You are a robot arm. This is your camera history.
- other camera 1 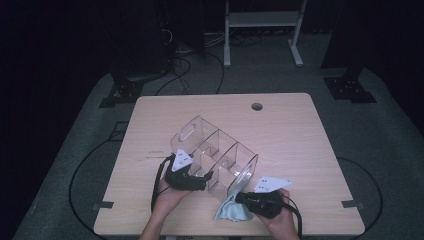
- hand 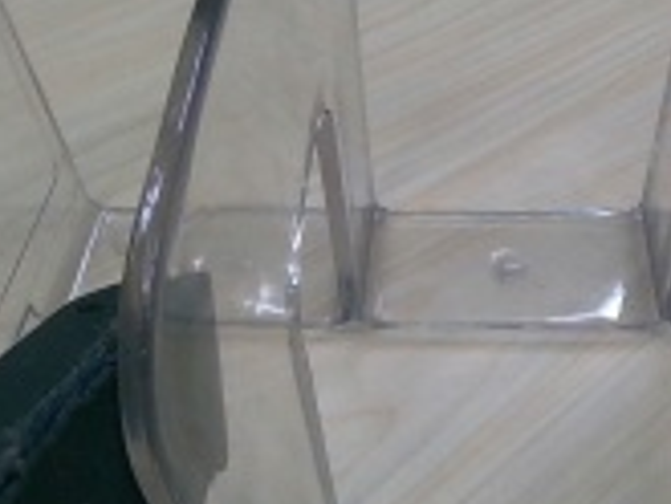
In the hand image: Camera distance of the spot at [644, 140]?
I'd estimate 267 millimeters.
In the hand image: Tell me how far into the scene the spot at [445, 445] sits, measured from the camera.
206 millimeters, roughly.
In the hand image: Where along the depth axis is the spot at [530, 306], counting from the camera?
Estimated at 230 millimeters.
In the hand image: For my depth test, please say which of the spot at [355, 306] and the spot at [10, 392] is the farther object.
The spot at [355, 306] is more distant.
